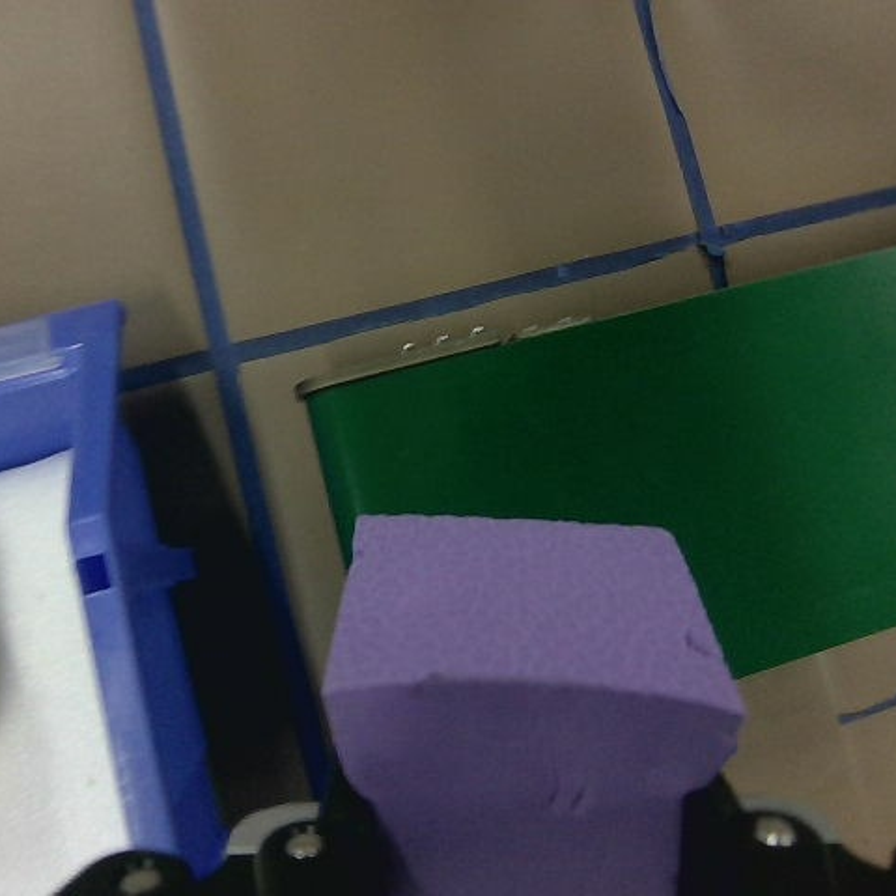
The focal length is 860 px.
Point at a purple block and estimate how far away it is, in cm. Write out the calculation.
Position in the image: (523, 682)
Opposite edges: (327, 705), (743, 705)
Size in pixels = 743 - 327 = 416 px
True size ≈ 5.8 cm
Depth = focal length · true size / size in pixels = 860 · 5.8 / 416 = 12.0 cm
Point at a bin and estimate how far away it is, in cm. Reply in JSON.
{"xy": [122, 616], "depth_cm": 24.3}
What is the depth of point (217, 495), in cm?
38.4
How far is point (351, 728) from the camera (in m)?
0.12
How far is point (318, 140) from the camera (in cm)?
40.8
